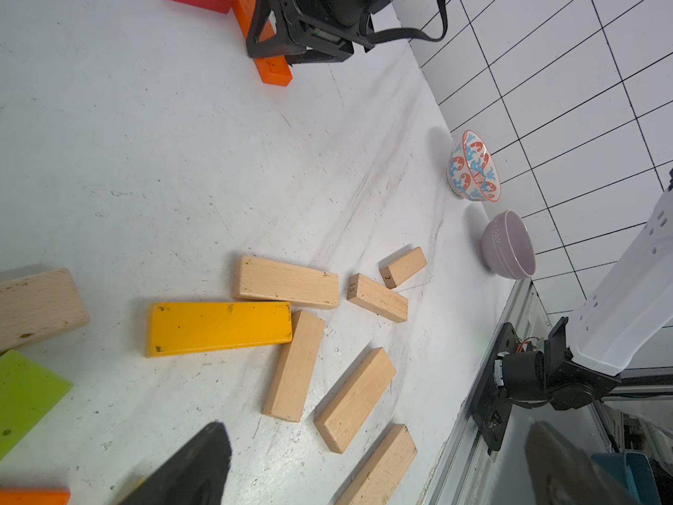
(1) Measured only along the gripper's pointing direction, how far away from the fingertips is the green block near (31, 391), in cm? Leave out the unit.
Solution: 3.8
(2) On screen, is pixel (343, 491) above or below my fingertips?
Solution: below
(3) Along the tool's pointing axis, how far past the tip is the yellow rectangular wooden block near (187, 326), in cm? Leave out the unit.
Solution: 9.1
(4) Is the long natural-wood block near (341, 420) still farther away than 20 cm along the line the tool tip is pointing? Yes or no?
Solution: no
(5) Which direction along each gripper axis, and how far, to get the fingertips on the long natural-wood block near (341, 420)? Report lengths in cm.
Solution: left 2.3; down 13.3; forward 10.6
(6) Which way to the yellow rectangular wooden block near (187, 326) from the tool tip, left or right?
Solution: left
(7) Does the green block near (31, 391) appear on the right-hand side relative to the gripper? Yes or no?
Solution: no
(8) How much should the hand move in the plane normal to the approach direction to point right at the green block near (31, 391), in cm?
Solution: left 15.4; down 2.6
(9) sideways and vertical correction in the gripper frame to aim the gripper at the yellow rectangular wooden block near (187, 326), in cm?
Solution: left 11.3; down 3.3
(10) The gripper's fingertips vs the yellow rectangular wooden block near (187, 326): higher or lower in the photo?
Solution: lower
